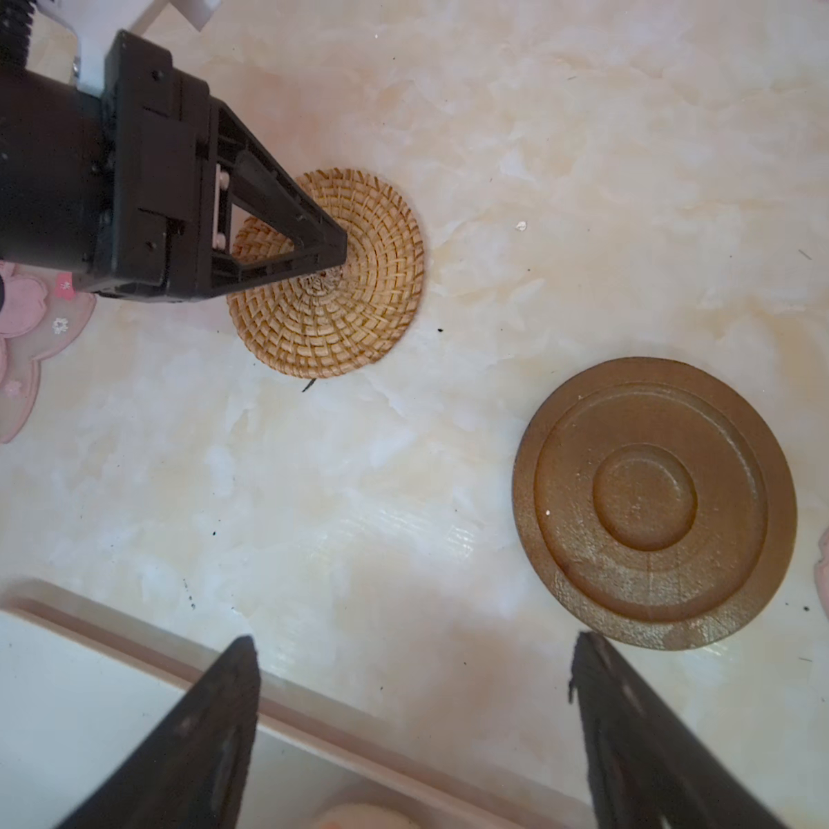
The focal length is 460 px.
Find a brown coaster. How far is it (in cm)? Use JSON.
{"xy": [655, 496], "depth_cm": 19.4}
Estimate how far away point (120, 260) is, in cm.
13.9
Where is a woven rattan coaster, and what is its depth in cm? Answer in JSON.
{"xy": [323, 323], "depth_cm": 23.4}
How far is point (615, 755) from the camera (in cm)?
8.4
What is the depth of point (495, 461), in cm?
21.3
